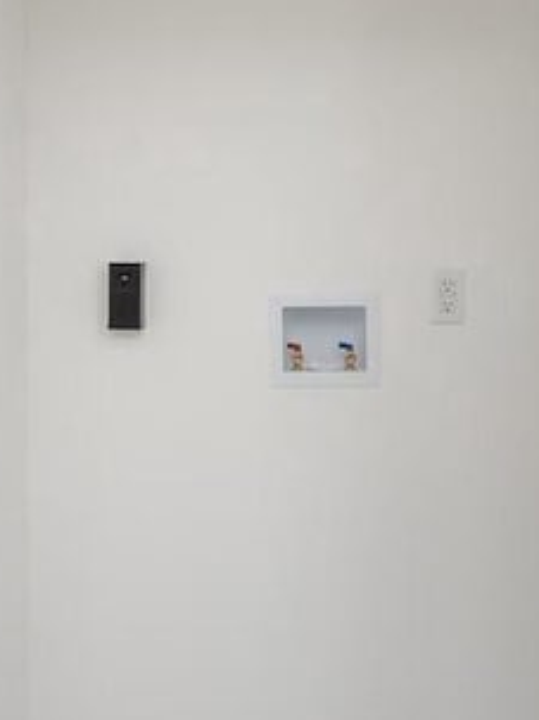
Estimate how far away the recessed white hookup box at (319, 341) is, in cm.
245.1
